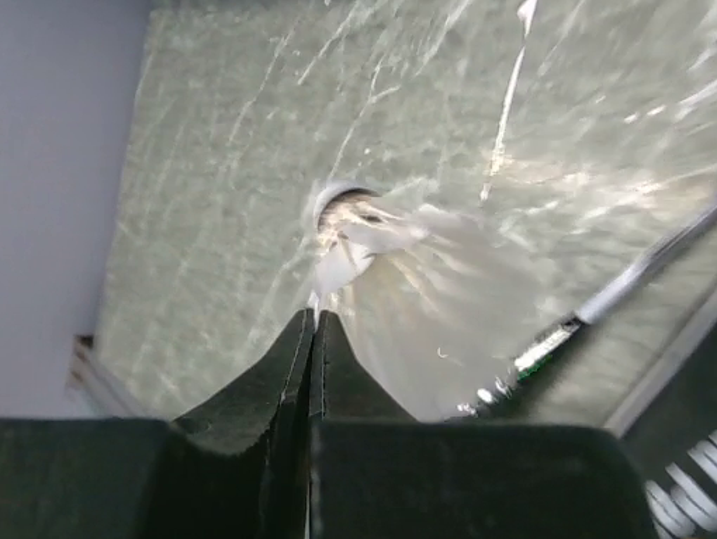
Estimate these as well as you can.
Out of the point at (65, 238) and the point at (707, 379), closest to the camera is the point at (707, 379).
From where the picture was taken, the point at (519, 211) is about thirty-one centimetres away.
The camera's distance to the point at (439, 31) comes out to thirty-five centimetres.
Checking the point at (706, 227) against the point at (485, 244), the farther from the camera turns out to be the point at (485, 244).
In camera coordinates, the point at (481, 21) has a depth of thirty-three centimetres.
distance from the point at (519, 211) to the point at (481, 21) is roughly twelve centimetres
